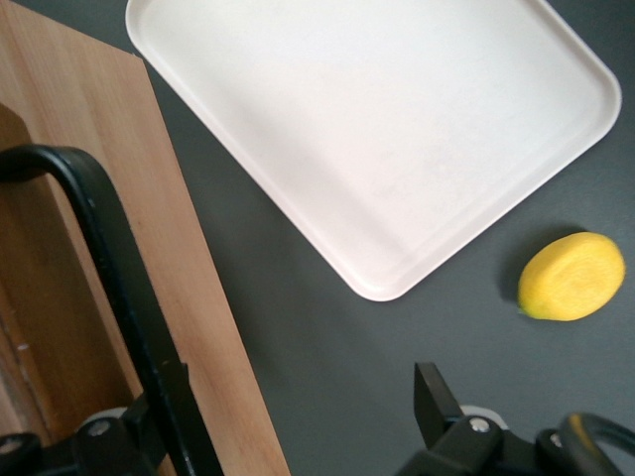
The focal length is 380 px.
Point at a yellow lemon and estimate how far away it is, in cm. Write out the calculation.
Position in the image: (573, 277)
Edge pixels: (554, 240), (585, 317)
Apparent span = sqrt((585 - 554)^2 + (317 - 240)^2) = 83 px
Physical span ≈ 6.4 cm
Depth = focal length * physical span / apparent span = 380 * 6.4 / 83 = 29.3 cm
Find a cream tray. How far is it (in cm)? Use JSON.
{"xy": [377, 129], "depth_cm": 34.1}
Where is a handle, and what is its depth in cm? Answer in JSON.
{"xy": [111, 253], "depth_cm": 10.2}
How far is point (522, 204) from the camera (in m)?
0.328
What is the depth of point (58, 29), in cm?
17.2
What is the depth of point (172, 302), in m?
0.187
